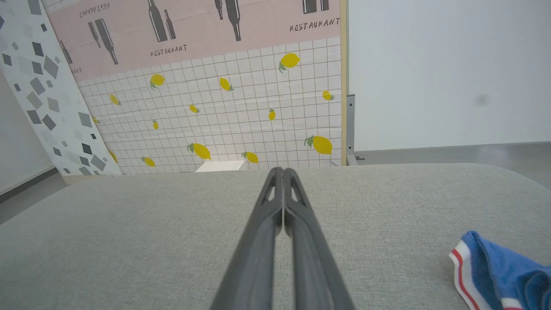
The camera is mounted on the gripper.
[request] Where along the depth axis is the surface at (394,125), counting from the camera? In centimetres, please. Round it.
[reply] The camera is 101 cm from the surface at (394,125).
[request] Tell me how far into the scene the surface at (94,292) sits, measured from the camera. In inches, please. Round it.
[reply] Its depth is about 9 in.
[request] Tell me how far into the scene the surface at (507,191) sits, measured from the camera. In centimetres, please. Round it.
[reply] I'd estimate 30 cm.
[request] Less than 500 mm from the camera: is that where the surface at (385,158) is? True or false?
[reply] false
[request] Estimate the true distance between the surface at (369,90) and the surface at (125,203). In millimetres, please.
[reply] They're about 985 mm apart.
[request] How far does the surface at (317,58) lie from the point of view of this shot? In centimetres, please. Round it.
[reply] About 78 cm.
